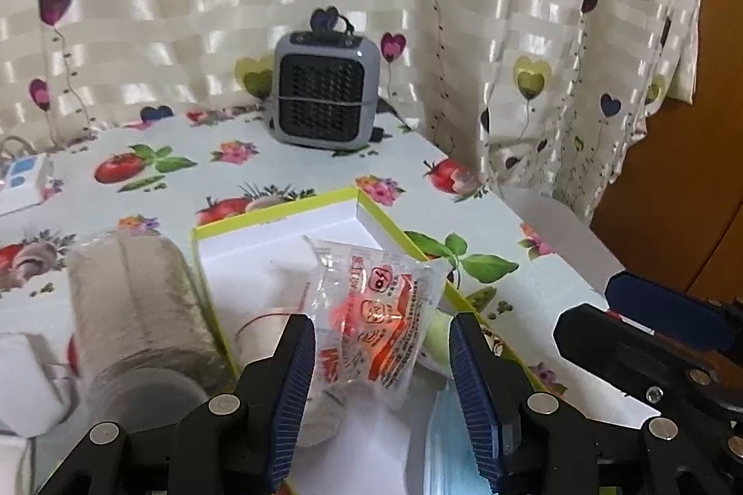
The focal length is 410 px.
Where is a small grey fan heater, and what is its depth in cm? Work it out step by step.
Position in the image: (325, 88)
Edges: (272, 86), (378, 91)
Span in pixels = sqrt((378 - 272)^2 + (91 - 86)^2) = 106 px
Physical span: about 11.6 cm
Depth = focal length * physical span / span in pixels = 410 * 11.6 / 106 = 44.9 cm
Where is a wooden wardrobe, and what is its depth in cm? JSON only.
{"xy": [706, 191], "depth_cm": 69.6}
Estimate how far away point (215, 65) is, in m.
0.49
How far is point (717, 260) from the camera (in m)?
0.69
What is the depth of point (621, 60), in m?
0.67
